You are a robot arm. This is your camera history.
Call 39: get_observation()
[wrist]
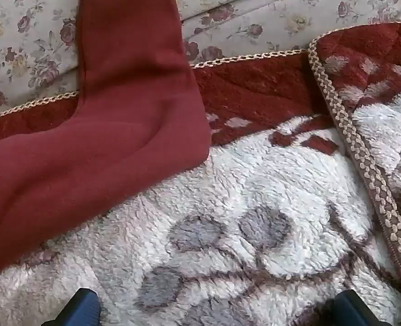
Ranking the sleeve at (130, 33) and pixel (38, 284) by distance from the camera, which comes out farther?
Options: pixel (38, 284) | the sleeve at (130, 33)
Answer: the sleeve at (130, 33)
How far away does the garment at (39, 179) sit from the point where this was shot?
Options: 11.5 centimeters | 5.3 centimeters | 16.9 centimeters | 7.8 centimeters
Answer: 11.5 centimeters
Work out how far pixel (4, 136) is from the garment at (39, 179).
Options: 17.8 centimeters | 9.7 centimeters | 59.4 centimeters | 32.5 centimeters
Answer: 17.8 centimeters
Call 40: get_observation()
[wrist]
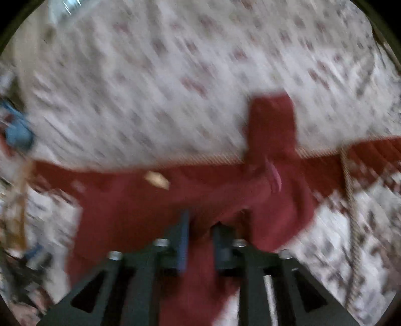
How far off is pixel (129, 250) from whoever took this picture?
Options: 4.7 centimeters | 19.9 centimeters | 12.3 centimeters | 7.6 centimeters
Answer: 19.9 centimeters
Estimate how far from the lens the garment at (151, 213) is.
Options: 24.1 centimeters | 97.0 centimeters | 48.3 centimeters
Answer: 24.1 centimeters
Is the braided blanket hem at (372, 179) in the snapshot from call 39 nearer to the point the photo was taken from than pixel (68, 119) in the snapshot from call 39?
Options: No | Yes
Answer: Yes
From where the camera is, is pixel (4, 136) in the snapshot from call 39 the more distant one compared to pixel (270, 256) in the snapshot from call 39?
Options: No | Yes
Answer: Yes
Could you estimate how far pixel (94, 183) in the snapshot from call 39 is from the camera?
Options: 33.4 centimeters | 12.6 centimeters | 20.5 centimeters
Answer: 12.6 centimeters
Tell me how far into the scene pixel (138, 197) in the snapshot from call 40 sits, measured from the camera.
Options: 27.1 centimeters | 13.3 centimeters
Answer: 27.1 centimeters
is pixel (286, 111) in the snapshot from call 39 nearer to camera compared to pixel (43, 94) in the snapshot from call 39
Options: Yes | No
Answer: Yes
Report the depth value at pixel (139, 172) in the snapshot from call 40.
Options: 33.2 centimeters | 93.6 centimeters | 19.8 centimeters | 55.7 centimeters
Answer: 33.2 centimeters
